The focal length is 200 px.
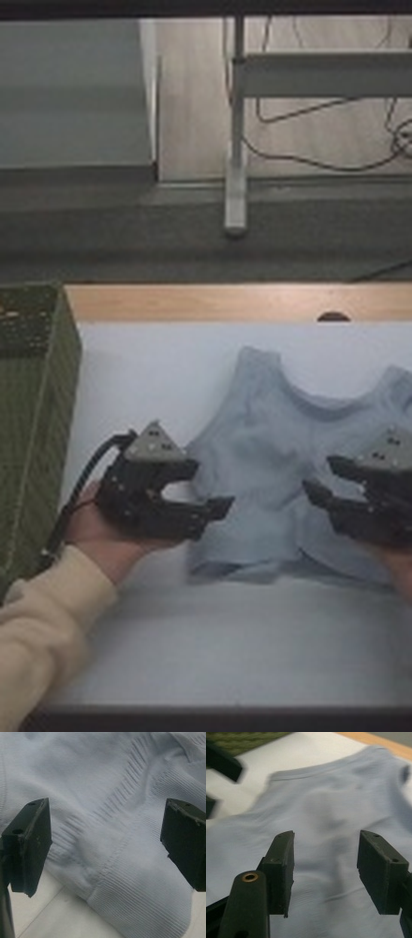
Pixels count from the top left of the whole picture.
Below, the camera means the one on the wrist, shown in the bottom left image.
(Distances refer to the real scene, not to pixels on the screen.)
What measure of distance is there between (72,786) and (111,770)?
0.039 meters

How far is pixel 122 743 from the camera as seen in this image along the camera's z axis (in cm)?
17.8

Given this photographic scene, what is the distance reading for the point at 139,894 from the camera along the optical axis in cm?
13.7

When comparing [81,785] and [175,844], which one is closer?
[175,844]

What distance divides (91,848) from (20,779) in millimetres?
68

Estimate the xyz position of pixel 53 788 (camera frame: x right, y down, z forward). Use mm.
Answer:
(-37, -35, 151)

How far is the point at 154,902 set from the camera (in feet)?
0.447

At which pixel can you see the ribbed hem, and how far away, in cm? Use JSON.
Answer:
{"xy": [139, 899], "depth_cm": 13.7}

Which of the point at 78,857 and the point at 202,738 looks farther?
the point at 202,738

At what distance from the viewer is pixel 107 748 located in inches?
6.84

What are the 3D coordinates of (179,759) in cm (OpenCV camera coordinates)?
(7.0, -6.9, 18.9)

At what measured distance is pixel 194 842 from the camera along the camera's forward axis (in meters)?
0.089

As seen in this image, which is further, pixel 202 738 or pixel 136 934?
pixel 202 738

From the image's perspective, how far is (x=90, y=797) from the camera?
0.542ft

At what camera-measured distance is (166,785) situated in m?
0.187

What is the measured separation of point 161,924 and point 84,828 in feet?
0.272

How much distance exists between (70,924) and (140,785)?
130mm

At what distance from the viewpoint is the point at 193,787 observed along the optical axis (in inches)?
7.21
